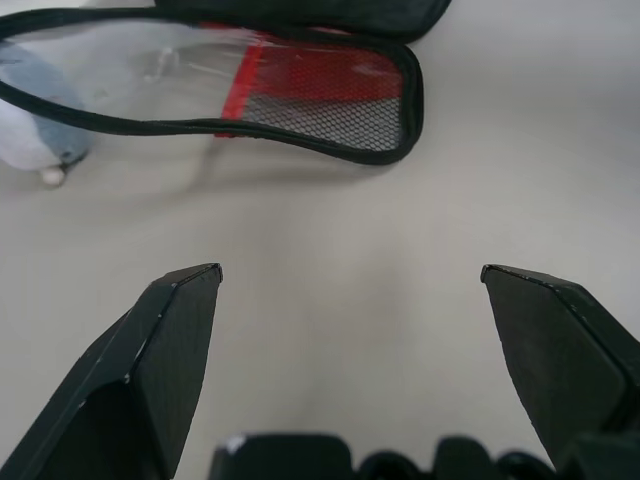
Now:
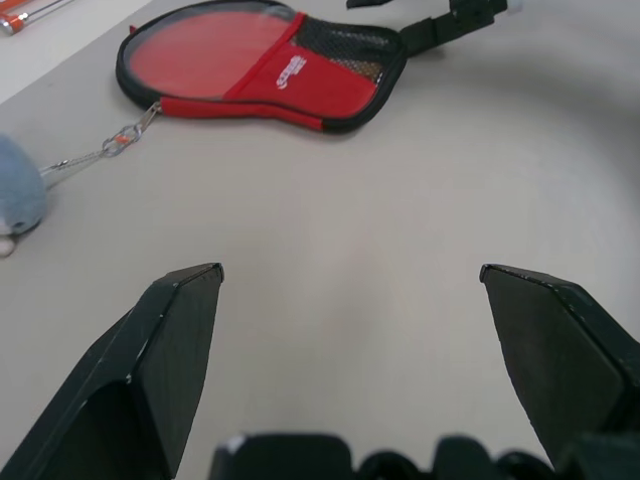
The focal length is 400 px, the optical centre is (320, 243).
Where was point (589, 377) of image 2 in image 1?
on the gripper
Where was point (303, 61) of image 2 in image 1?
out of view
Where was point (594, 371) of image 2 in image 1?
on the gripper
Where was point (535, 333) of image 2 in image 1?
on the gripper
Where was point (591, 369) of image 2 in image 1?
on the gripper
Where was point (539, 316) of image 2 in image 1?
on the gripper
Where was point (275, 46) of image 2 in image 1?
out of view
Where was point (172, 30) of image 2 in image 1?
out of view
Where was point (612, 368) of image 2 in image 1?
on the gripper
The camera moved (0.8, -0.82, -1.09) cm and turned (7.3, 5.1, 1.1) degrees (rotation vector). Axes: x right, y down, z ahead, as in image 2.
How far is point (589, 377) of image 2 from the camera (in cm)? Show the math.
Match in image 1: it moves with the camera, so can't triangulate
Estimated depth ≈ 6.4 cm
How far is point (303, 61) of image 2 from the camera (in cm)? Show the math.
Match in image 1: out of view, so can't triangulate
Estimated depth ≈ 35.0 cm
